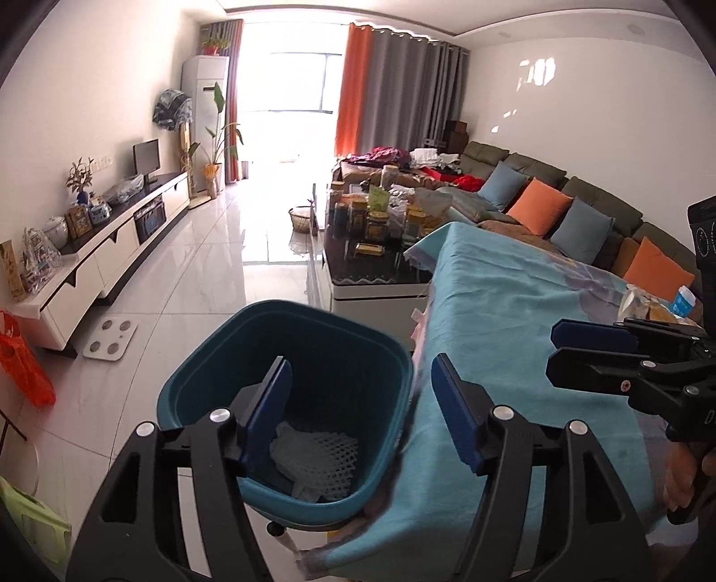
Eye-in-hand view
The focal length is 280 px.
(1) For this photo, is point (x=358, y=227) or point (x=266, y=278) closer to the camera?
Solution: Point (x=358, y=227).
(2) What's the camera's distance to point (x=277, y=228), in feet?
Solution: Approximately 6.8 feet.
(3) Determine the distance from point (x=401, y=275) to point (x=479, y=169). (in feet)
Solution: Approximately 7.3 feet.
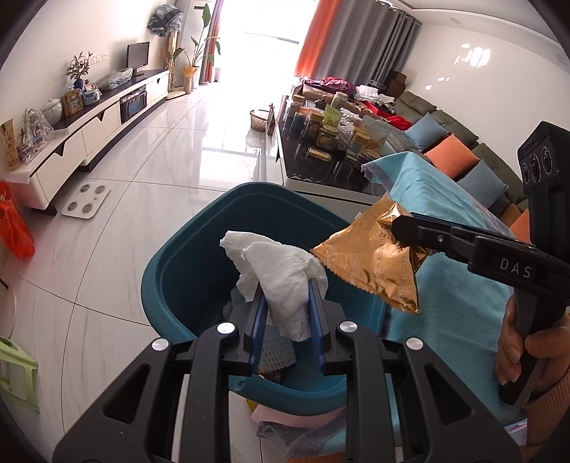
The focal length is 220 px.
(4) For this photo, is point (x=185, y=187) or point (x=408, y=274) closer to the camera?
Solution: Point (x=408, y=274).
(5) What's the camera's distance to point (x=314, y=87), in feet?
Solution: Approximately 7.0 feet.
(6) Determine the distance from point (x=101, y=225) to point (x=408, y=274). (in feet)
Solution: Approximately 4.0 feet.
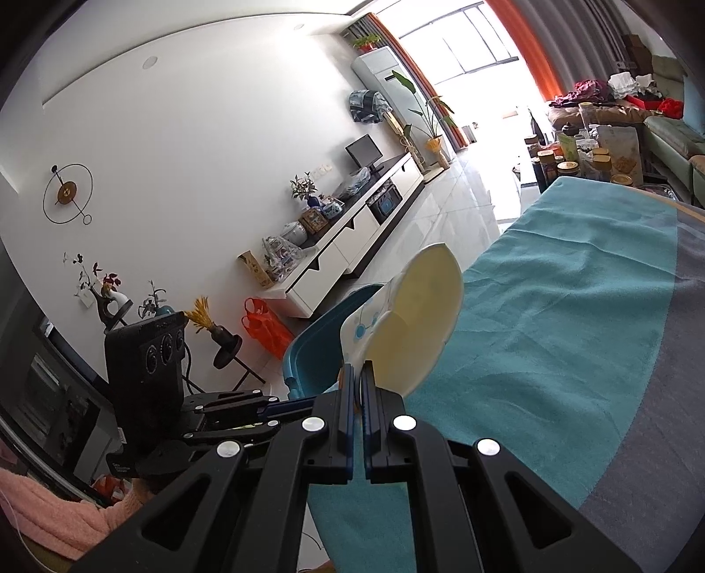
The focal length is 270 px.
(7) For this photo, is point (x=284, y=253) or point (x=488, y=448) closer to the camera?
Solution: Point (x=488, y=448).
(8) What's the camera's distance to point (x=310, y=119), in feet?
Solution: Approximately 6.9 feet.
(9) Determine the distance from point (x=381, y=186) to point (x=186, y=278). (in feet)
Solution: Approximately 5.6 feet.
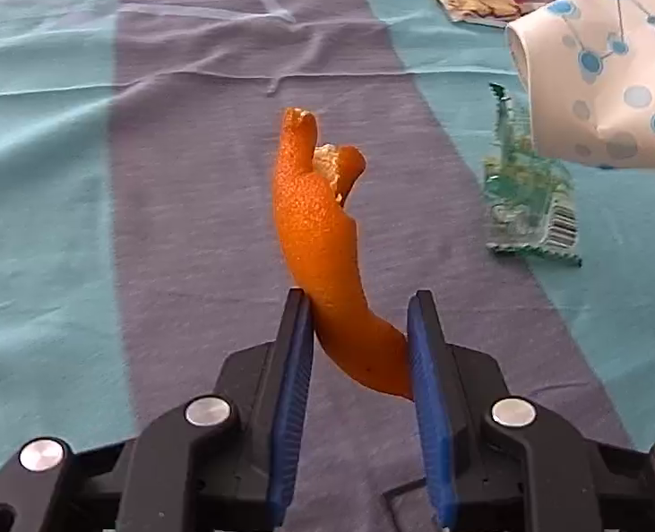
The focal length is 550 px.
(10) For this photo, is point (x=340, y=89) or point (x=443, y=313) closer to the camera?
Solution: Point (x=443, y=313).
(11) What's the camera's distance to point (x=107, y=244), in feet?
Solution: Approximately 0.7 feet.
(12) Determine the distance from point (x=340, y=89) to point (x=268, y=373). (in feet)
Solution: Approximately 0.7 feet.
